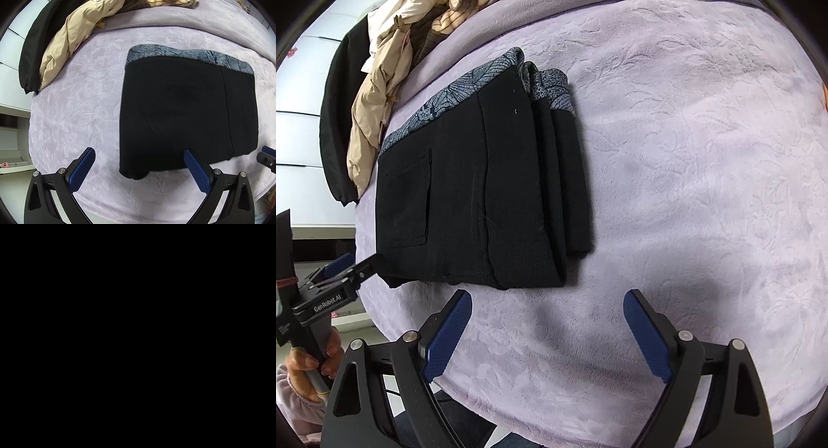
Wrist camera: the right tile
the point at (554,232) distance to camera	5.2in
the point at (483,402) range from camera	7.8in
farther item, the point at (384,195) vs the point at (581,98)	The point at (384,195)
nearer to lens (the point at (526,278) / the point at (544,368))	The point at (526,278)
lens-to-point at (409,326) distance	11.5in
